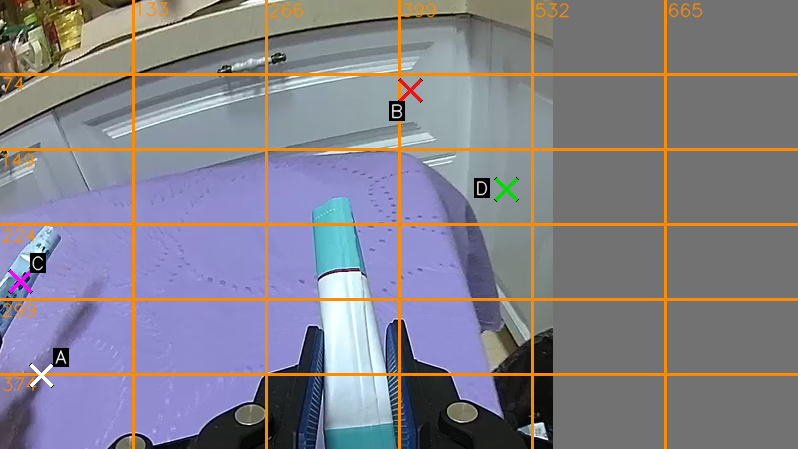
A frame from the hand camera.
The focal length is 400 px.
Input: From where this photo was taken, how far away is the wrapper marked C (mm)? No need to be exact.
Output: approximately 204 millimeters
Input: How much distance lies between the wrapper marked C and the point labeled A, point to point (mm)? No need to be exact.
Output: approximately 68 millimeters
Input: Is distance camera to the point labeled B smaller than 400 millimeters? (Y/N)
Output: N
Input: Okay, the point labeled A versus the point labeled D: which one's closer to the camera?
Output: the point labeled A
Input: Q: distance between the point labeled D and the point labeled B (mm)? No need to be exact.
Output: approximately 270 millimeters
